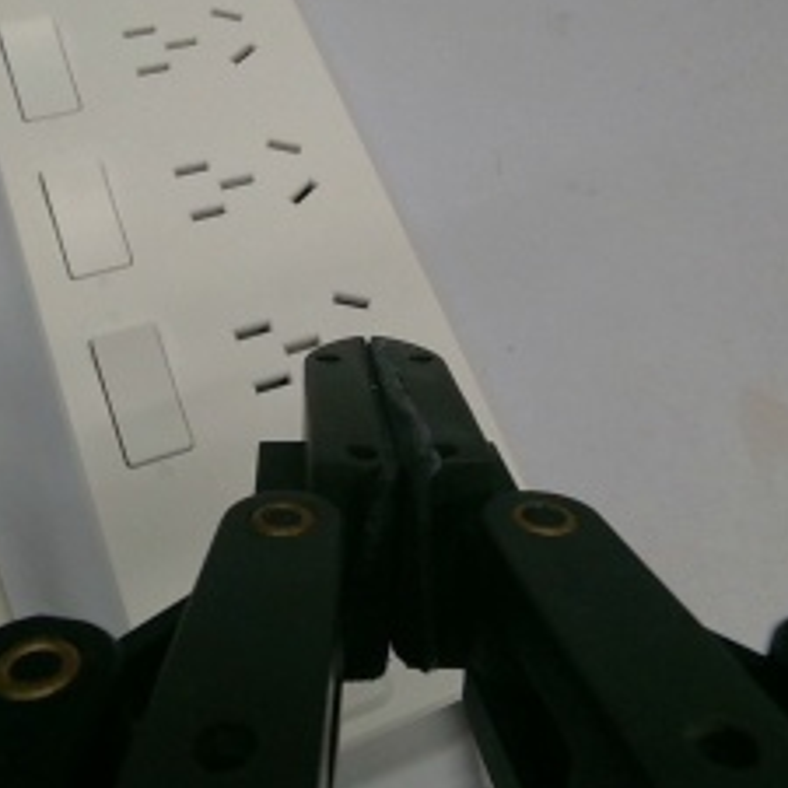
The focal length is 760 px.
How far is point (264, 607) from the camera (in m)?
0.06
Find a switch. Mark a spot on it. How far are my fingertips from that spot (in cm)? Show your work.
Where the fingertips would meet: pixel (380, 446), depth: about 11.4 cm
Switch: pixel (141, 394), depth: about 15.4 cm
Ahead = object depth - fingertip depth = 15.4 - 11.4 = 4.0 cm
Right of the fingertips: about -4.5 cm
Down from the fingertips: about -0.8 cm
Straight-line distance = sqrt(ahead^2 + right^2 + down^2) = sqrt(4.0^2 + (-4.5)^2 + (-0.8)^2) = 6.1 cm
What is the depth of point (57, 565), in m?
0.17
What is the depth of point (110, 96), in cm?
18.0
